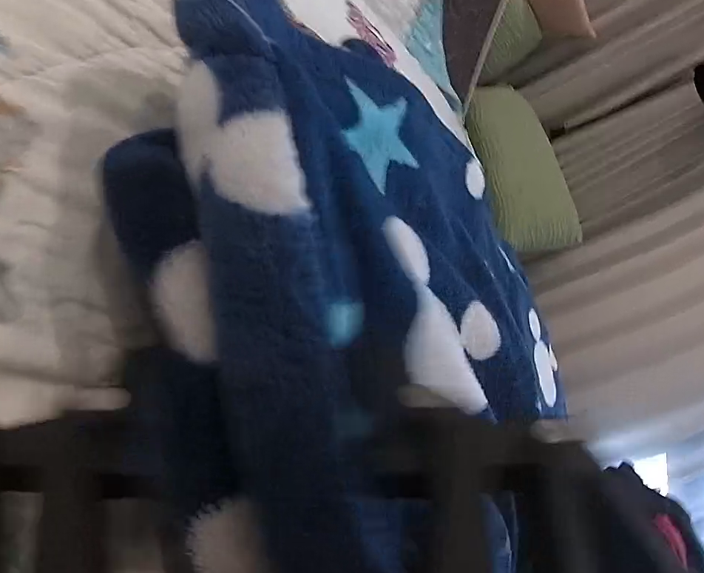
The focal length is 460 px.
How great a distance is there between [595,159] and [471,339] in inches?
53.13

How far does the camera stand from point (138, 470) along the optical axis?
0.067 meters

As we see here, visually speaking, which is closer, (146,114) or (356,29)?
(146,114)

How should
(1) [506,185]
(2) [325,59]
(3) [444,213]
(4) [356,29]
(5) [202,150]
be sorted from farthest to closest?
(1) [506,185] → (4) [356,29] → (3) [444,213] → (2) [325,59] → (5) [202,150]

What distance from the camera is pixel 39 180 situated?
4.01 inches

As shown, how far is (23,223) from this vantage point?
0.096m

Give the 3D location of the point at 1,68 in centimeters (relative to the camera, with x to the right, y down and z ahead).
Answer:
(-10.2, -6.1, 9.2)

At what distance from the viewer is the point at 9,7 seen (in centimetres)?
9.5

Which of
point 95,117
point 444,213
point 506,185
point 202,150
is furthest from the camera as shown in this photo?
point 506,185

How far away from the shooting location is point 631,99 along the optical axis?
1.218 meters

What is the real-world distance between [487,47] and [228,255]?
1244 mm

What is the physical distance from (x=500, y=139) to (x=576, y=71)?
1.673 feet

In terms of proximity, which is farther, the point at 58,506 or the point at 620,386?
the point at 620,386

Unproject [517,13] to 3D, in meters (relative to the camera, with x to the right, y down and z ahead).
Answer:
(0.548, -0.784, 1.140)

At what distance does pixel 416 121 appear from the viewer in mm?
222

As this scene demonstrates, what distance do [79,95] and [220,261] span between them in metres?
0.086

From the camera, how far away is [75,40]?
0.384ft

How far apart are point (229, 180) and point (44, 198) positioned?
0.060 m

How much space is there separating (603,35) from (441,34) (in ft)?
2.917

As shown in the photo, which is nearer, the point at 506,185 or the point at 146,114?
the point at 146,114

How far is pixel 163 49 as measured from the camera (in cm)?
15.6

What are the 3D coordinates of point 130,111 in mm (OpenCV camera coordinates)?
(-75, -59, 134)

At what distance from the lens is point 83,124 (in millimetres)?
117
